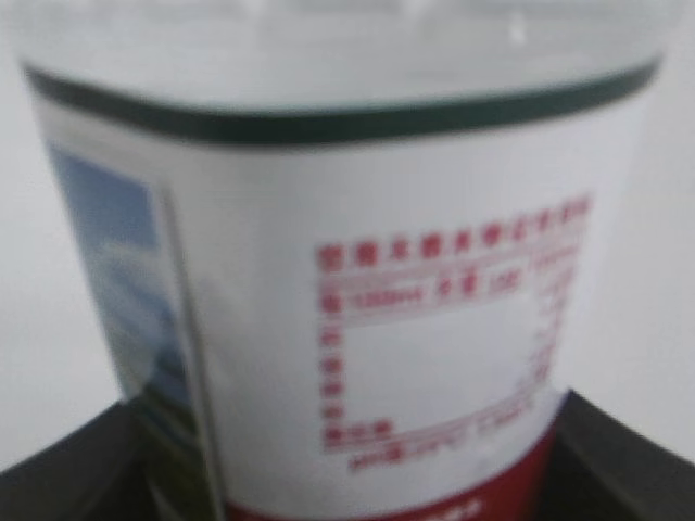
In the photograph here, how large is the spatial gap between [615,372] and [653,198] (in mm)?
113

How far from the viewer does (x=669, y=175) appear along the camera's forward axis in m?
0.32

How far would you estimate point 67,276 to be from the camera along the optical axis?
39.6 cm

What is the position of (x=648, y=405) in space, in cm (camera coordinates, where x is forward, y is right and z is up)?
(33.6, 18.7, -10.3)

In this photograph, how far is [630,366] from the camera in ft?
1.11

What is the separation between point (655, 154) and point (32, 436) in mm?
395

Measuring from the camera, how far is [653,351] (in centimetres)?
33.2

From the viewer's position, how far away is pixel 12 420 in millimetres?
293

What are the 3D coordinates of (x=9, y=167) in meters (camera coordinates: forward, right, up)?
(0.429, -0.272, 0.058)

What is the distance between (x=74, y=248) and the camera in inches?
16.61

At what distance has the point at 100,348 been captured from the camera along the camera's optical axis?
372 millimetres

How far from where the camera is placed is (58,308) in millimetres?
369

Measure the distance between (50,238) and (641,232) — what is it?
0.41 m

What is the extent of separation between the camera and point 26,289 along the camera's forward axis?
361mm

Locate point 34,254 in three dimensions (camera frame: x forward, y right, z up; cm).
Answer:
(38.6, -22.7, -1.0)
